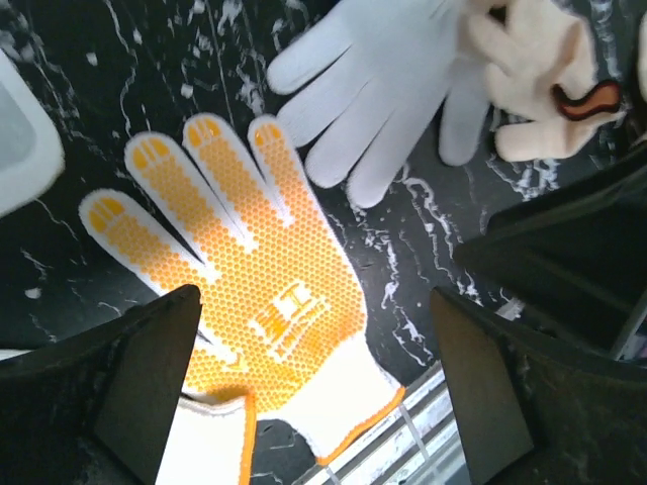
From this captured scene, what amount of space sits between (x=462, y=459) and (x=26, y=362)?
13.94 inches

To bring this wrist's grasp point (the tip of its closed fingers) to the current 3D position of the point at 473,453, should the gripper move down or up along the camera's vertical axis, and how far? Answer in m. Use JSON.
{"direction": "down", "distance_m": 0.038}

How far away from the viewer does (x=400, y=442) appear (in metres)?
0.308

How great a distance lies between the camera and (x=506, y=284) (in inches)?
7.34

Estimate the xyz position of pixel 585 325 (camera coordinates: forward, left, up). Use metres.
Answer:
(0.165, -0.114, -0.034)

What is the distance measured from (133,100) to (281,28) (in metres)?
0.101

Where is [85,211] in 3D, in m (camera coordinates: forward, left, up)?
(0.205, 0.120, 0.018)

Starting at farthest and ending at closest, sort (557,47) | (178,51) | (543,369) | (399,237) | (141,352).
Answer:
(557,47), (399,237), (178,51), (141,352), (543,369)

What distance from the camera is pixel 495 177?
12.92 inches

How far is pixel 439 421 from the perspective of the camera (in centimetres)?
32.3

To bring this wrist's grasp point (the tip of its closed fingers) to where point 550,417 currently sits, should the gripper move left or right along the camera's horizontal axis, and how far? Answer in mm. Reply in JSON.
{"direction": "right", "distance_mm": 44}

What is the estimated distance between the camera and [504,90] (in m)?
0.292

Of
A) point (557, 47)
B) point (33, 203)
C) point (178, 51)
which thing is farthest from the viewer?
point (557, 47)

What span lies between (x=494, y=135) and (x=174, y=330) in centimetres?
30.1

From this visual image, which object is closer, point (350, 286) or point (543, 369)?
point (543, 369)

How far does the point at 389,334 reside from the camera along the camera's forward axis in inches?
11.64

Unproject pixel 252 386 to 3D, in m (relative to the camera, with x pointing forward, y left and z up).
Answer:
(0.245, 0.039, -0.087)

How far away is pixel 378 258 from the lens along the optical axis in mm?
287

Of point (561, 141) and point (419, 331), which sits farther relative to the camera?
point (561, 141)

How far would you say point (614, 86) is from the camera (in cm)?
30.0

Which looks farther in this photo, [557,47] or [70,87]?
[557,47]

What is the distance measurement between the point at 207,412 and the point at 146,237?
10.6 centimetres

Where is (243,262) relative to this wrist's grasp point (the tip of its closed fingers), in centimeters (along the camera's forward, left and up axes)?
(9.2, 4.3, 0.9)

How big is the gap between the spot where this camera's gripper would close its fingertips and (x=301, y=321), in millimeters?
112

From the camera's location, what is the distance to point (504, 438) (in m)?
0.090

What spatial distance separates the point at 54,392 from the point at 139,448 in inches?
1.61

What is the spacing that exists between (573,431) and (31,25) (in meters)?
0.265
